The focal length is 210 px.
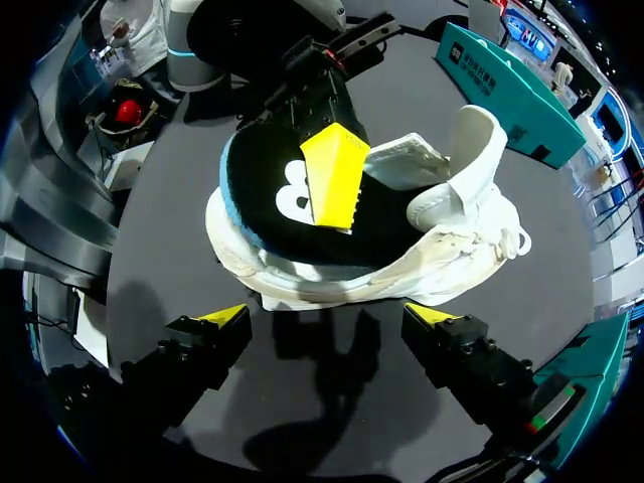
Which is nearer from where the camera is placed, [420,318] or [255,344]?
[420,318]

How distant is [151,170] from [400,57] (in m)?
0.59

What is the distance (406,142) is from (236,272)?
0.394 ft

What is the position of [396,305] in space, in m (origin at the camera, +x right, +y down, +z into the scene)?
(0.069, 0.069, 0.186)

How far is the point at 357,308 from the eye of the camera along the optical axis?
185 mm

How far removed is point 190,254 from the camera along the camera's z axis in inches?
7.91

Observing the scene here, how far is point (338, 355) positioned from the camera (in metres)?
0.17

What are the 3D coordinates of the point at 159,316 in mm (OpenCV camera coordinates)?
(-186, 95, 174)

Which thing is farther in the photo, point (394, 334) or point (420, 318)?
point (394, 334)

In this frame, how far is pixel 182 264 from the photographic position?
0.645ft

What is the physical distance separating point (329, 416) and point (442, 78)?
25.08 inches

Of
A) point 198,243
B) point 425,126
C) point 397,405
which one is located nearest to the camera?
point 397,405

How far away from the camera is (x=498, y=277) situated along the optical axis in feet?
0.63

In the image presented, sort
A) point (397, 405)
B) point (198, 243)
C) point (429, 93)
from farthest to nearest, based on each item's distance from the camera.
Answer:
point (429, 93) → point (198, 243) → point (397, 405)

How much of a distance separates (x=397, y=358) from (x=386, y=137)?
0.869ft

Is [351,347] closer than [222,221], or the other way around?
[222,221]

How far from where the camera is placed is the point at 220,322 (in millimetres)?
82

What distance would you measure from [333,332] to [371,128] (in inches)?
10.11

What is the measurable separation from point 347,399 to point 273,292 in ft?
0.45

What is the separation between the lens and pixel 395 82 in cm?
32.0

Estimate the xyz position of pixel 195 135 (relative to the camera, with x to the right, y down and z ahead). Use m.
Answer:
(-0.202, -0.153, 0.265)

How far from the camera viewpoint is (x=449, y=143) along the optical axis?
263 millimetres

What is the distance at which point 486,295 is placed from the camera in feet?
0.61
